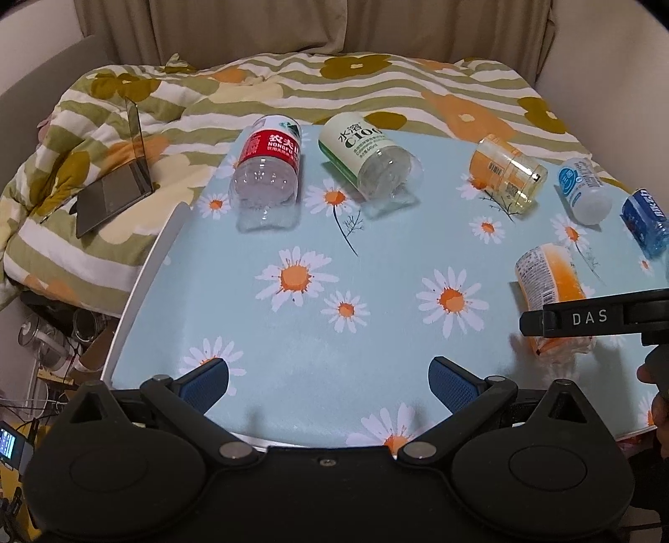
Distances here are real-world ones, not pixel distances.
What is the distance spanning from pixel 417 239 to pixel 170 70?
59.68 inches

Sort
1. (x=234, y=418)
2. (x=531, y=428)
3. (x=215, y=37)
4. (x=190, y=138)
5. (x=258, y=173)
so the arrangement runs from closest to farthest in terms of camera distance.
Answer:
(x=531, y=428) < (x=234, y=418) < (x=258, y=173) < (x=190, y=138) < (x=215, y=37)

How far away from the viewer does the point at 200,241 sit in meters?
0.275

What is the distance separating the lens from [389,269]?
0.851 feet

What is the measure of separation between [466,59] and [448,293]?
1.453 m

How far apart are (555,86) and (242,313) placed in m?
1.523

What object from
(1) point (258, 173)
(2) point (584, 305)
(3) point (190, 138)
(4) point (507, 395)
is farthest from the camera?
(3) point (190, 138)

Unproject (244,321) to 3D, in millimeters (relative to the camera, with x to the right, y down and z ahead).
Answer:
(-65, 24, 237)

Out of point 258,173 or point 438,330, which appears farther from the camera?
point 258,173

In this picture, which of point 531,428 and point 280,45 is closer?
point 531,428

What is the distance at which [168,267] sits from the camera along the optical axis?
24.4 centimetres

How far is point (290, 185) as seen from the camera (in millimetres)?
276

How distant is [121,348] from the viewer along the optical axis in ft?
0.630

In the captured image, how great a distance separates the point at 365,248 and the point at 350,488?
0.235 metres

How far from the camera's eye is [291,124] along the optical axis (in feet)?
0.982

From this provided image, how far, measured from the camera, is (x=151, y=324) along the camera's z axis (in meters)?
0.215

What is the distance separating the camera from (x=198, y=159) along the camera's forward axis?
659mm

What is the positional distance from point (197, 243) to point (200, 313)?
0.240 feet

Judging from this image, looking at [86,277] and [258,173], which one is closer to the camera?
[258,173]

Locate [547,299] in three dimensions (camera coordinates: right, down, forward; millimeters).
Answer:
(165, 7, 192)

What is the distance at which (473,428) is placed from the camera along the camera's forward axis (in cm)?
6.7

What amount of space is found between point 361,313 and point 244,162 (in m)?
0.167

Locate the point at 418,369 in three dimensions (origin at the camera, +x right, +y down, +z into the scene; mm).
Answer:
(65, 58, 214)
